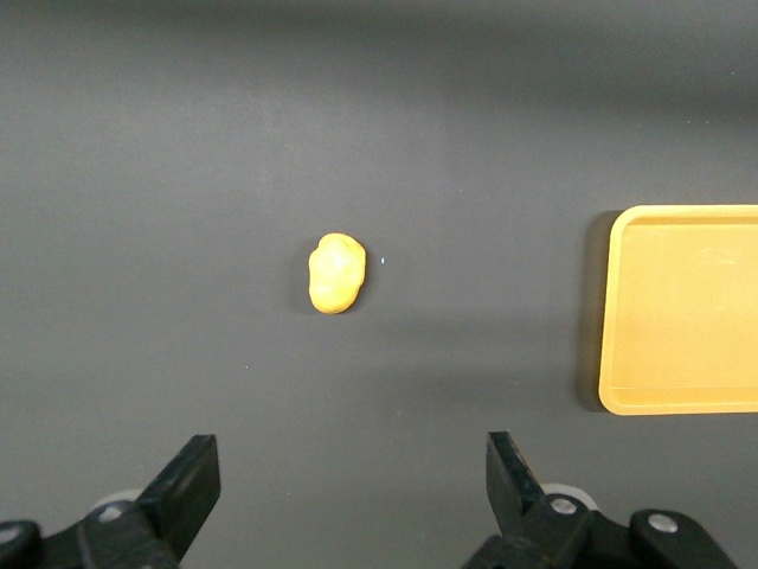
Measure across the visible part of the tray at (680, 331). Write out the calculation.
Physical span ≈ 26.5 cm
Edges: (678, 206), (678, 413)
Span in the image = 413 - 206 = 207 px
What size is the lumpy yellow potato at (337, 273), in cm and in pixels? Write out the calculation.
Physical span ≈ 9.1 cm
Edges: (337, 234), (337, 313)
Span in the image = 313 - 234 = 79 px
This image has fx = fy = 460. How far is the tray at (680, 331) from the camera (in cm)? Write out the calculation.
Depth = focal length · physical span / span in the image = 460 · 26.5 / 207 = 58.9 cm
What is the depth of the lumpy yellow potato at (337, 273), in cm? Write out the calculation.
Depth = focal length · physical span / span in the image = 460 · 9.1 / 79 = 53.0 cm
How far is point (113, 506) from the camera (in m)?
0.104
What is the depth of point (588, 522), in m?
0.100
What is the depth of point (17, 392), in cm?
57.7
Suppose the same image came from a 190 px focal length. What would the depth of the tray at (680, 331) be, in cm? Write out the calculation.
Depth = focal length · physical span / span in the image = 190 · 26.5 / 207 = 24.3 cm
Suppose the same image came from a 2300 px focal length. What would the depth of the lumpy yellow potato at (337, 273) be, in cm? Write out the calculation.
Depth = focal length · physical span / span in the image = 2300 · 9.1 / 79 = 264.9 cm
